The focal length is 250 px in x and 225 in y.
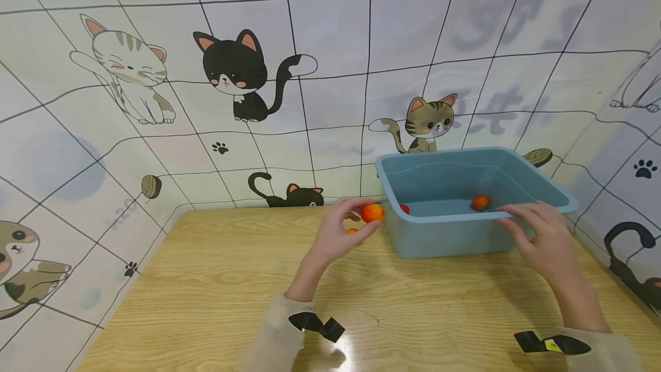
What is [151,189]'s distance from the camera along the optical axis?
1.913 feet

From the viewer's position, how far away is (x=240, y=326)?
44.7cm

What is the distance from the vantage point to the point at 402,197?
2.119 ft

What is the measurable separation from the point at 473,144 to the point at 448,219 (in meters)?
0.262

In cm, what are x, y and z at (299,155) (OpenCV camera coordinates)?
(-6.2, -8.0, 56.3)

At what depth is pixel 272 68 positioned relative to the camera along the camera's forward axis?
1.324 feet

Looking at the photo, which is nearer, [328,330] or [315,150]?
[328,330]

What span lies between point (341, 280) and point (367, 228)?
0.192 meters

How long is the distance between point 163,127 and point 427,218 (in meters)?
0.554

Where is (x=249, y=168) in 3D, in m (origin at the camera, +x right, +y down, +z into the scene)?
(-0.190, -0.050, 0.601)

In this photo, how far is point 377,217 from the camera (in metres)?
0.404

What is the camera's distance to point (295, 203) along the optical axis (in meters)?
0.688

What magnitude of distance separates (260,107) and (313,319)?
1.322 feet

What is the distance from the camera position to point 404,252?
52.4 centimetres

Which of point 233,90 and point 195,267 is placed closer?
point 233,90

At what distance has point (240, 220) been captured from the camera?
669mm

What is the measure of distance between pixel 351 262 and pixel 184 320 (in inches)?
13.71

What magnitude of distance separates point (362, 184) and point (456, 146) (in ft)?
0.803

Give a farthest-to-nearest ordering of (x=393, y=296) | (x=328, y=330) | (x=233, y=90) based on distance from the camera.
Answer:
(x=393, y=296) > (x=233, y=90) > (x=328, y=330)

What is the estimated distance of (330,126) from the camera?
1.661 ft

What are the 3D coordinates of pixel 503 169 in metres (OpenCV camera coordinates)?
(0.415, -0.046, 0.574)

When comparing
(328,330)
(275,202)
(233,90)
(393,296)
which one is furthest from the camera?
(275,202)
